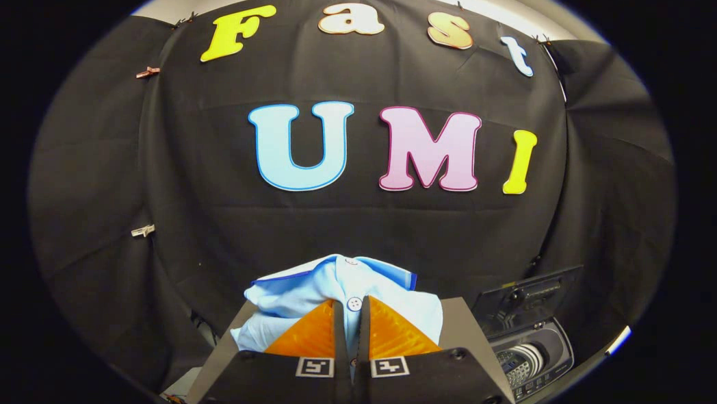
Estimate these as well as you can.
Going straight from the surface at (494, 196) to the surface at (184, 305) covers 143 cm.
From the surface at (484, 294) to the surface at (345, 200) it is 50 cm.
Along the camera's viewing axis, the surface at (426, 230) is 76 cm out.
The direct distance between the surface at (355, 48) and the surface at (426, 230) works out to 75 cm.
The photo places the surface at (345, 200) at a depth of 70 cm.
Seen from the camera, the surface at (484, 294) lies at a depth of 33 cm.
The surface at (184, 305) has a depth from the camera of 68 cm.
